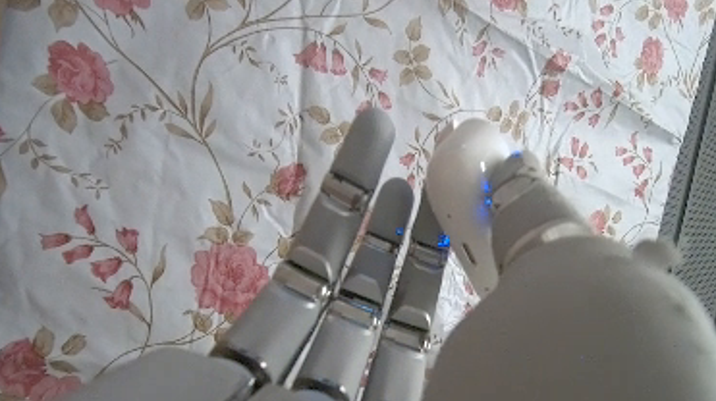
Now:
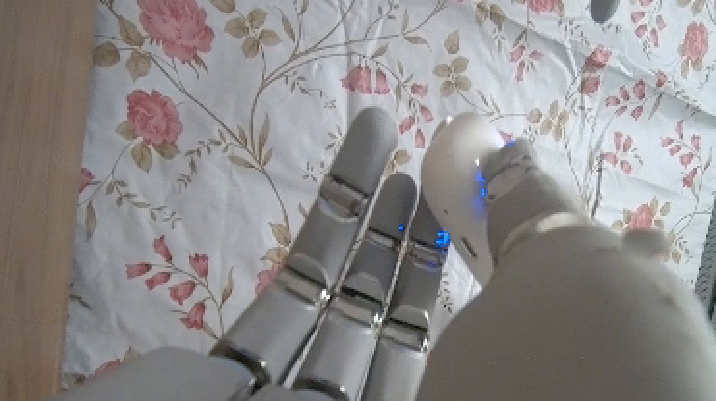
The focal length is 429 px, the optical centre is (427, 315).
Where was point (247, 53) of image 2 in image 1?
[192, 14]
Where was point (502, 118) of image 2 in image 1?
[462, 113]
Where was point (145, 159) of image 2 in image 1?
[68, 118]
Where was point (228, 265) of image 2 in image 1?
[161, 242]
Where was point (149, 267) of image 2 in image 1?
[68, 238]
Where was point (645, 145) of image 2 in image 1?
[600, 153]
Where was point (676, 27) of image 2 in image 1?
[634, 40]
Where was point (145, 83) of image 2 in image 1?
[71, 35]
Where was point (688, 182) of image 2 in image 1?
[639, 192]
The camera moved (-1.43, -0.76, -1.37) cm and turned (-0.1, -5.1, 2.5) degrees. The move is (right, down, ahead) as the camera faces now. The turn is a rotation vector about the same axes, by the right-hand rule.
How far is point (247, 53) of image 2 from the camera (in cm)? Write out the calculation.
Match in image 1: (192, 14)
Lens distortion: small, but non-square pixels can throw off triangulation
Depth ~ 44.8 cm
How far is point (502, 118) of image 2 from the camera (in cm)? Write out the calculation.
Match in image 1: (462, 113)
Lens distortion: small, but non-square pixels can throw off triangulation
Depth ~ 56.3 cm
